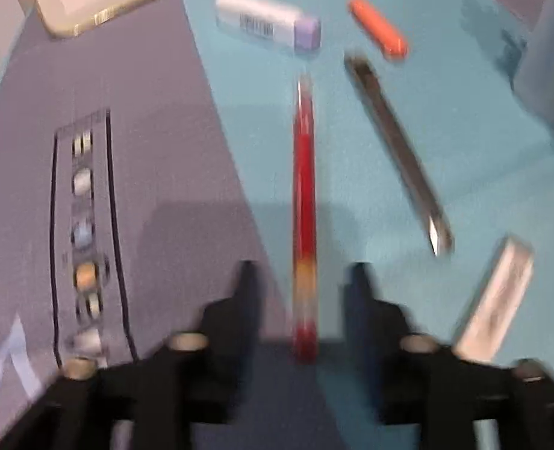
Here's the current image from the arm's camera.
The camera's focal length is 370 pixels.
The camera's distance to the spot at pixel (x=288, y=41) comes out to 0.200 m.
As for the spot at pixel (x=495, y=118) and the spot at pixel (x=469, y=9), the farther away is the spot at pixel (x=469, y=9).
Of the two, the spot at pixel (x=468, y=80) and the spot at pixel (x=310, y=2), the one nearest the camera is the spot at pixel (x=468, y=80).
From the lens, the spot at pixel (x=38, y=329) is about 0.136 m away.
